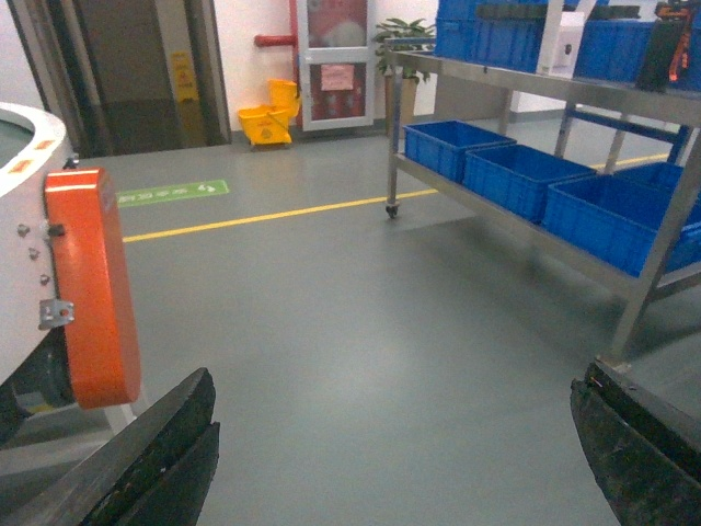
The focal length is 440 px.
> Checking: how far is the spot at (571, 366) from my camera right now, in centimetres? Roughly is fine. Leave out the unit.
155
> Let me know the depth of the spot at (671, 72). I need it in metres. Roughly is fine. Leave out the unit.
1.18
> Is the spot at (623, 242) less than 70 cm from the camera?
nope
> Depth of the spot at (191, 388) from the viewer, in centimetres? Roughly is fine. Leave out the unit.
9
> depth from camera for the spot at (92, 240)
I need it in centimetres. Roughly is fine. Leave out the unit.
78
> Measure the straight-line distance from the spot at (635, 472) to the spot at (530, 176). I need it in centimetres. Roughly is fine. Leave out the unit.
211
